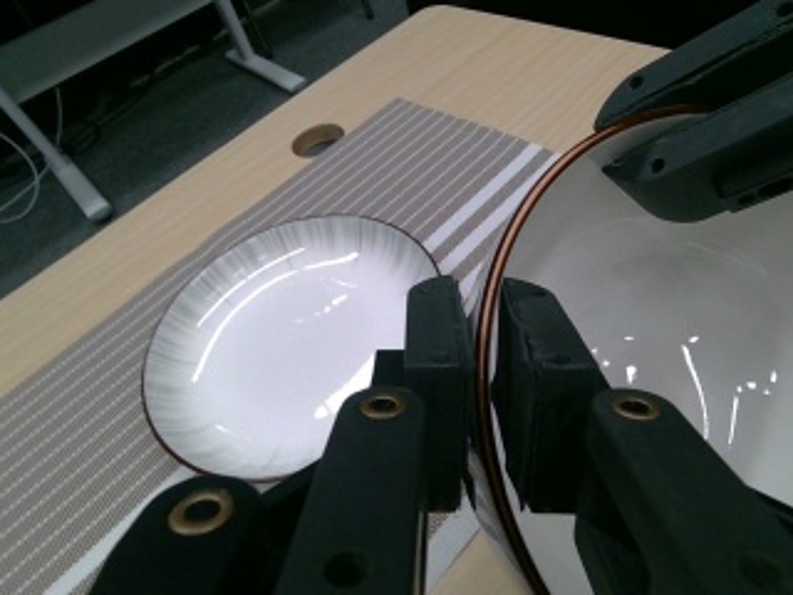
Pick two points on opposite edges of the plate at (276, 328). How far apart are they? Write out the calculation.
Actual size: about 18.0 cm
Edges: (183, 462), (366, 218)
Size in the image = sqrt((366 - 183)^2 + (462 - 218)^2) = 305 px
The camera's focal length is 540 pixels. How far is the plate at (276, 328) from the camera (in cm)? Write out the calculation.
Distance from the camera = focal length * actual size / size in the image = 540 * 18.0 / 305 = 31.9 cm
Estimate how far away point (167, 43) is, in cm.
217.0
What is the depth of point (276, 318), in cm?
35.0
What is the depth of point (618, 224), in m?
0.129
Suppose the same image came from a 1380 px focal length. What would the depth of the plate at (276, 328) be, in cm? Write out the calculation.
Distance from the camera = focal length * actual size / size in the image = 1380 * 18.0 / 305 = 81.4 cm
